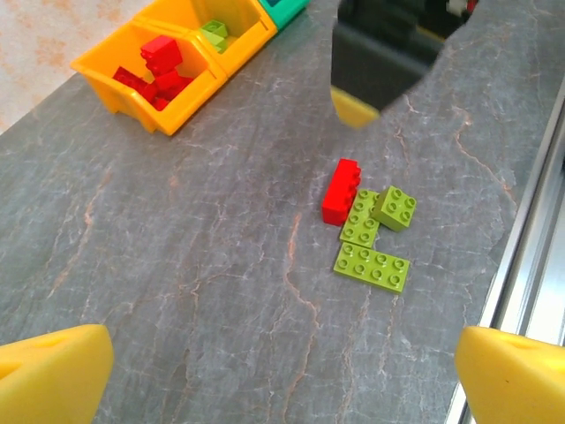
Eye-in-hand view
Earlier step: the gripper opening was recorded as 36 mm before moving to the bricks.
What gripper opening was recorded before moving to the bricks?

The recorded gripper opening was 36 mm.

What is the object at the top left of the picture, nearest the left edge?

It is a yellow plastic bin holding red toy bricks.

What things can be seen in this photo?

Toy bricks, yellow bins, part of a teal bin, a grey surface, a metal rail and gripper fingers

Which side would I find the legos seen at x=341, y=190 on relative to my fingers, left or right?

right

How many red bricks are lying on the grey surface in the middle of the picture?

One red brick

